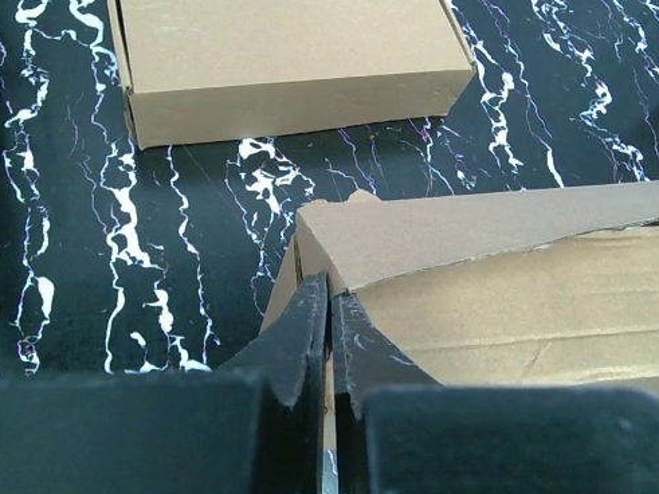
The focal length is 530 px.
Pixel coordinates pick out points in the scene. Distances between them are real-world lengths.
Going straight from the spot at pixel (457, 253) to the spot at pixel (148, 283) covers twenty-four centimetres.
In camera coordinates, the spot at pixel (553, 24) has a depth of fifty-four centimetres.
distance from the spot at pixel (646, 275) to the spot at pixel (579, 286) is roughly three centimetres
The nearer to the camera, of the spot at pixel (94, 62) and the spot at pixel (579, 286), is the spot at pixel (579, 286).
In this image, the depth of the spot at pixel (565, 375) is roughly eighteen centimetres.
